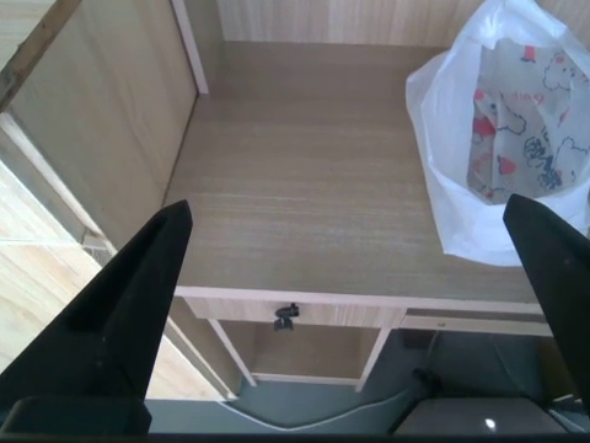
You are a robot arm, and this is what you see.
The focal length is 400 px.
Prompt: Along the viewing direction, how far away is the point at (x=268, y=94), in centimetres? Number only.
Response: 62.6

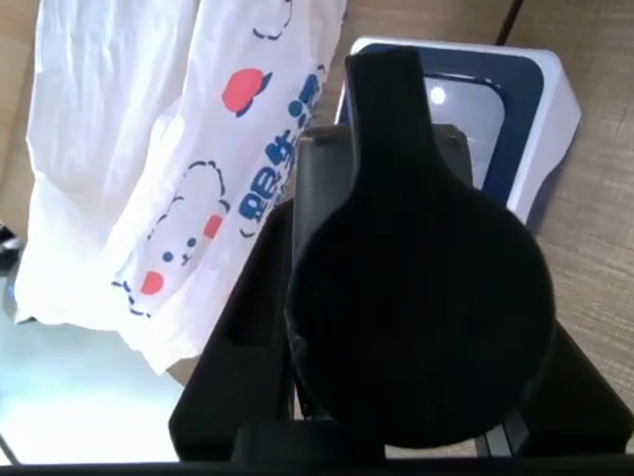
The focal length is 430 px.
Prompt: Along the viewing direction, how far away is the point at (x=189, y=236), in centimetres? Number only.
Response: 24.6

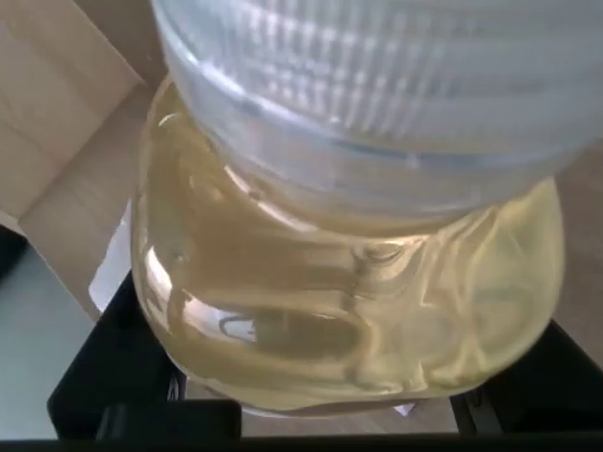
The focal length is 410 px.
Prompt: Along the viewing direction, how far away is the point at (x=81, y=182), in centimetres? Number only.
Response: 64.0

